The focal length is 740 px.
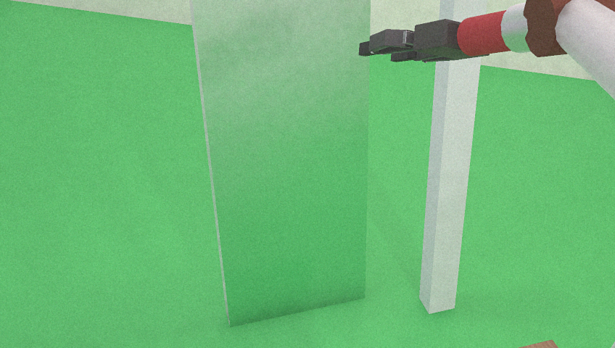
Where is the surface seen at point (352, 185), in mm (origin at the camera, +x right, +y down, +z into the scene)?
(115, 29, 1902)

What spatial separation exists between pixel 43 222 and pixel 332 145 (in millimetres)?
1193

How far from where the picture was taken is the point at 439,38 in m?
0.823

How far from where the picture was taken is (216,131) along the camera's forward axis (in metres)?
1.713

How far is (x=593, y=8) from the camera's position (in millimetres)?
628

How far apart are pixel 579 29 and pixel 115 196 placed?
2.213m

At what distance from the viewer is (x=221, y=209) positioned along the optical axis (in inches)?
72.04

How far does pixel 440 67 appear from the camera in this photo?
1.703 metres

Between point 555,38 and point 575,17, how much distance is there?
0.158 feet

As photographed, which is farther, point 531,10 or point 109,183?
point 109,183

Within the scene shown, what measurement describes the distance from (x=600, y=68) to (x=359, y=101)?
4.095 feet

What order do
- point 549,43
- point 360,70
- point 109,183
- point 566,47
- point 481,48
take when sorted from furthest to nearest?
point 109,183
point 360,70
point 481,48
point 549,43
point 566,47

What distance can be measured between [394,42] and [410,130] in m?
2.106

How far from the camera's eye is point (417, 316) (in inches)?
81.13

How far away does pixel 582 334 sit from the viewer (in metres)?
1.984

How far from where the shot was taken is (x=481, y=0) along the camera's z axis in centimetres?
159.3

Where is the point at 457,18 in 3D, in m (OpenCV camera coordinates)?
(0.328, -0.339, 1.600)

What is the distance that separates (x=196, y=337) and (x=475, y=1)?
1.142 meters

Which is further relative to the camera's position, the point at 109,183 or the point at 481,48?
the point at 109,183

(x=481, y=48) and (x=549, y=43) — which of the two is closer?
(x=549, y=43)

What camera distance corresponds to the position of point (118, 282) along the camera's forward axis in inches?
87.41

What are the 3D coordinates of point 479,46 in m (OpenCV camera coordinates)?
(0.187, -0.139, 0.800)

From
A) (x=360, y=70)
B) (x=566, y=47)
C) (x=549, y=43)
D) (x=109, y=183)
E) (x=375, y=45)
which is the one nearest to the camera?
(x=566, y=47)
